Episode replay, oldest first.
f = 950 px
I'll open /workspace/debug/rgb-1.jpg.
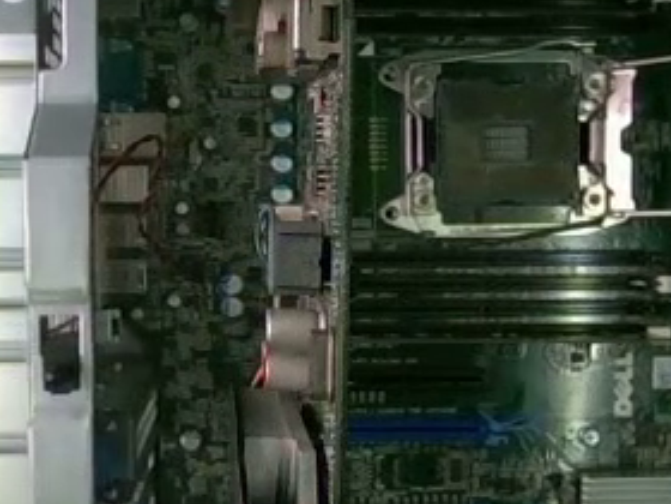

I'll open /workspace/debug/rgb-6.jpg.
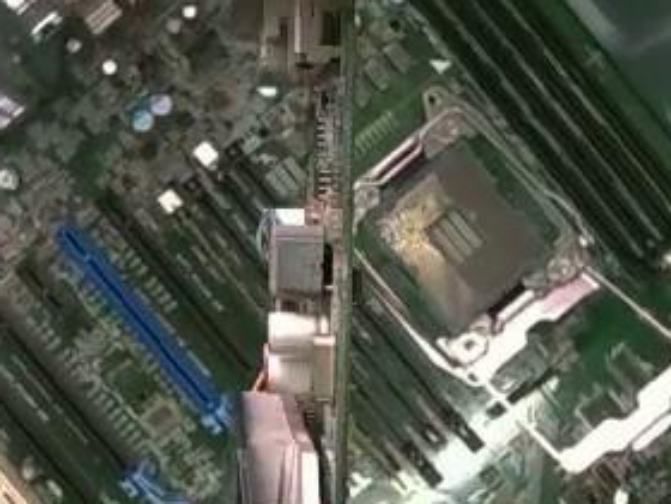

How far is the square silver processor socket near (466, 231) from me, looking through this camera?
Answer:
0.378 m
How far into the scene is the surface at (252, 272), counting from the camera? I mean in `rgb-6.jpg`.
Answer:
0.368 m
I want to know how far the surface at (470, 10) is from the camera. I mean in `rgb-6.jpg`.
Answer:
0.374 m
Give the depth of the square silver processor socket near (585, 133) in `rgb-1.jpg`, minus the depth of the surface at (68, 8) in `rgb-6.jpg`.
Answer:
0.054 m
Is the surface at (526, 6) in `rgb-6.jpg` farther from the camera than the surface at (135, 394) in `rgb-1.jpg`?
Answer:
yes
